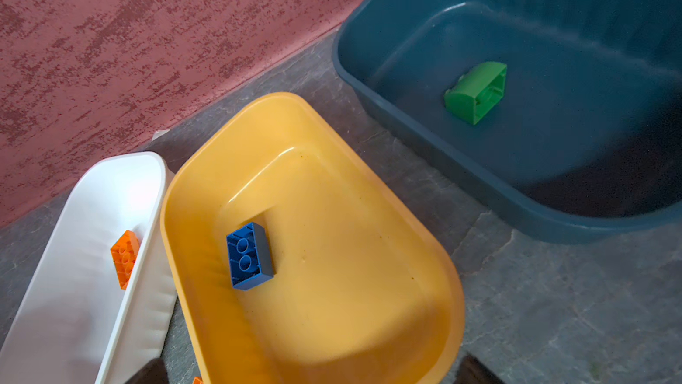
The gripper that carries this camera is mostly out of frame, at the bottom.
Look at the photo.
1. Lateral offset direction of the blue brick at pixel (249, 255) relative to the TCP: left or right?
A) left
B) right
A
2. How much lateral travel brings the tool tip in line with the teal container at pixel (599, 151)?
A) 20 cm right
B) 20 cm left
A
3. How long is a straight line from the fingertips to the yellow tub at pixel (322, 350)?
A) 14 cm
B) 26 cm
A
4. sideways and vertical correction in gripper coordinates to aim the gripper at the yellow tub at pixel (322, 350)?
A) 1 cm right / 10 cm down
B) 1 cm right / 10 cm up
A
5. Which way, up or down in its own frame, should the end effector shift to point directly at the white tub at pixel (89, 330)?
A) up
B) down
B
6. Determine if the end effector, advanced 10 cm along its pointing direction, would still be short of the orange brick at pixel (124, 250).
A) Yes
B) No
A
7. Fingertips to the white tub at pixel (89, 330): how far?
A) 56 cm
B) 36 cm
B
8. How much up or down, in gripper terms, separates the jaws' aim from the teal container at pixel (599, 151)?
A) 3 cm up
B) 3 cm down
A
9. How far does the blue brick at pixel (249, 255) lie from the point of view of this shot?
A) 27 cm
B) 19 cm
A
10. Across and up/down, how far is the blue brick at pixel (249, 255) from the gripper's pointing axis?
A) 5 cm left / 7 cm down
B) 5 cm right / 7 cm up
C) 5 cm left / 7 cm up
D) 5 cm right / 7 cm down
A
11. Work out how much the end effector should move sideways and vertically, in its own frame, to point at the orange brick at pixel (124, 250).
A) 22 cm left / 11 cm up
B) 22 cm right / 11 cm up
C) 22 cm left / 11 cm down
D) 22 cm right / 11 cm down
C
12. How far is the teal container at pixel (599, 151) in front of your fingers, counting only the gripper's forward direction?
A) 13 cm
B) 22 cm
A
